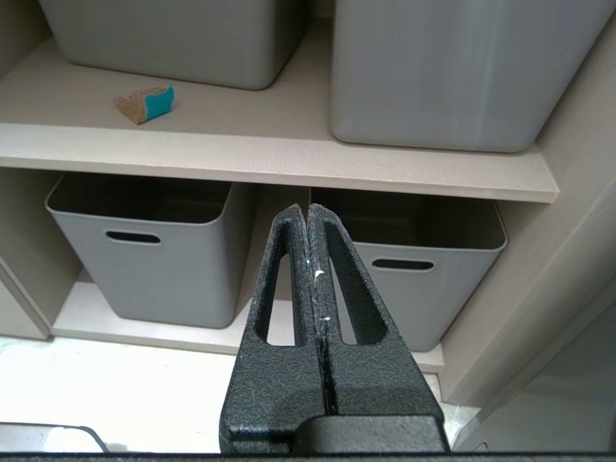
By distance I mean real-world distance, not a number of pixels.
The direct distance between the point at [507, 402] and the point at [256, 86] works out to 0.62 m.
The depth of the point at [88, 128] is 0.48 m.
Measured from the camera, the point at [196, 367] sits behind the point at [436, 101] by 0.32 m.
The point at [436, 101] lies at a distance from the point at [36, 234] of about 0.65 m.
Measured from the camera, the point at [256, 86] is 0.55 m away.
As for the point at [252, 140] and the point at [36, 234], the farther away is the point at [36, 234].
